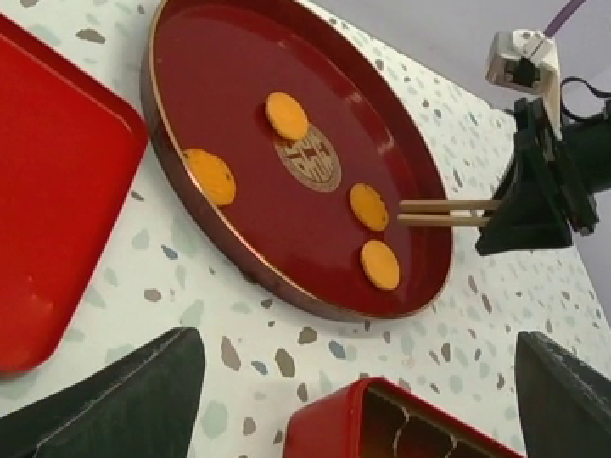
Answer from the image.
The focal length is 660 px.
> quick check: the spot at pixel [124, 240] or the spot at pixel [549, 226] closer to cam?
the spot at pixel [124, 240]
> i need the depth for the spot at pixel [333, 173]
0.54 m
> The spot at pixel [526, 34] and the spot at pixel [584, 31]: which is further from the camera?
the spot at pixel [584, 31]
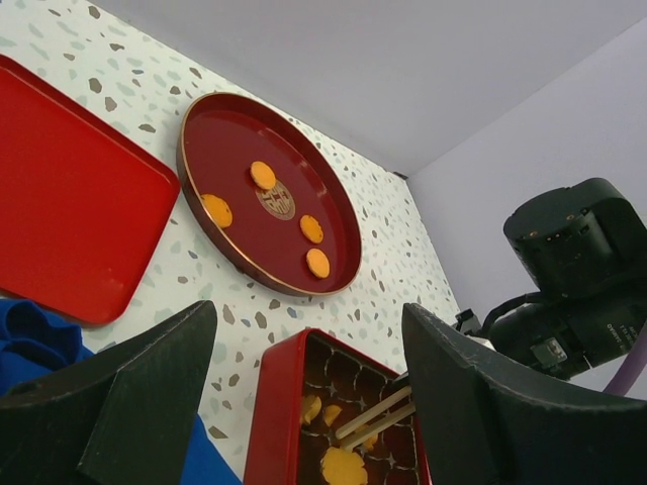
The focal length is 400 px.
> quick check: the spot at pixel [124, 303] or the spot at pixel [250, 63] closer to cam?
the spot at pixel [124, 303]
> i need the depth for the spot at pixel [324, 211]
0.61 m
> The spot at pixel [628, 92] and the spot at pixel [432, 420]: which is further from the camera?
the spot at pixel [628, 92]
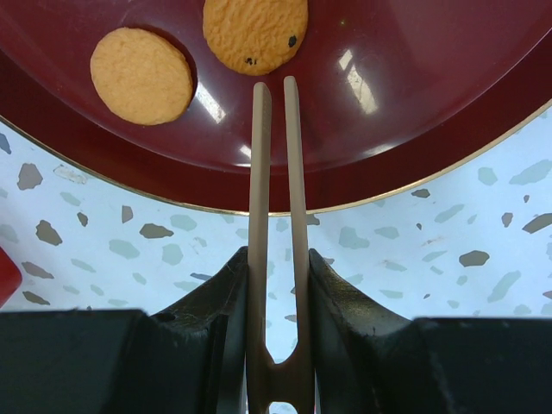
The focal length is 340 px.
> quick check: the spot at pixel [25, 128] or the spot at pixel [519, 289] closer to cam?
the spot at pixel [25, 128]
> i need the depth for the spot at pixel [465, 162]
0.15 m
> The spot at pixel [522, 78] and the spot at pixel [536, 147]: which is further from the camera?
the spot at pixel [536, 147]
